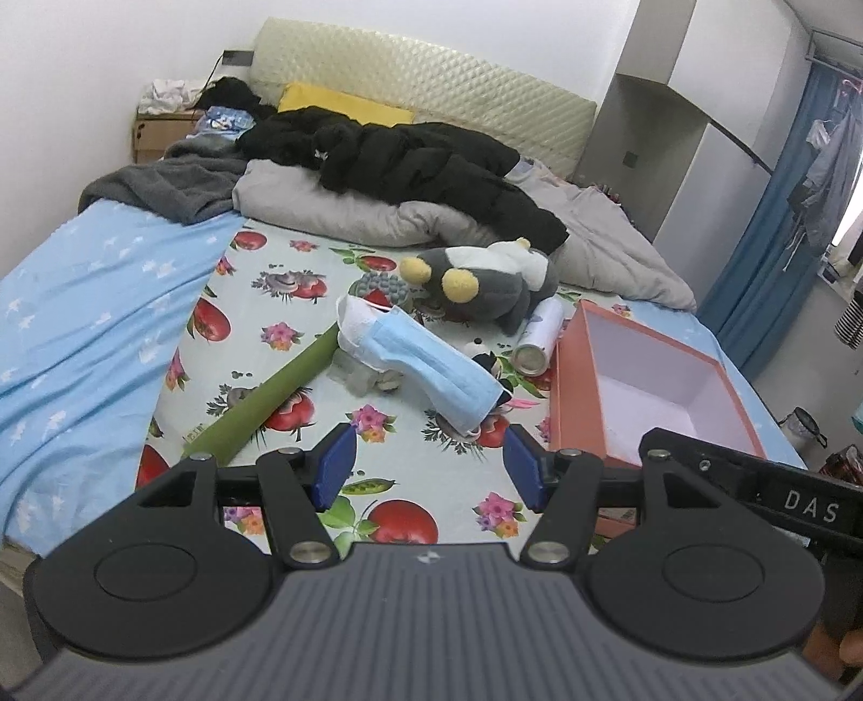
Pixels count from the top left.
To crop this photo so the grey stuffed toy is cut out but the green tube stays in, which side should be trimmed: left or right?
=> Right
To drag the grey stuffed toy away from the green tube, should I pull it leftward in the picture?
=> No
